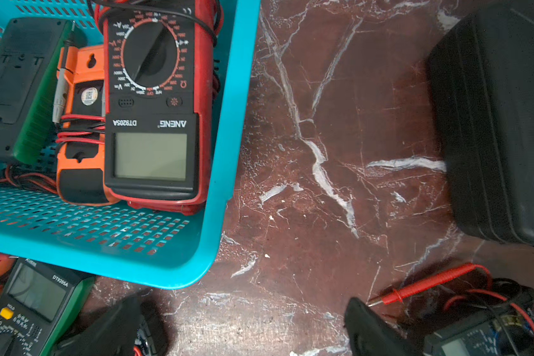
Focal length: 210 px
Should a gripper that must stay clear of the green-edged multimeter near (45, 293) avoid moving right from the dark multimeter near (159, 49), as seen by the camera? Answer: No
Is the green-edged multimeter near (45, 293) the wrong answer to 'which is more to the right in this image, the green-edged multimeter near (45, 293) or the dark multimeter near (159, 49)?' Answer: Yes
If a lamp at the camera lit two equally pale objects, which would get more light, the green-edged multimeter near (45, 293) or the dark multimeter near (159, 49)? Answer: The dark multimeter
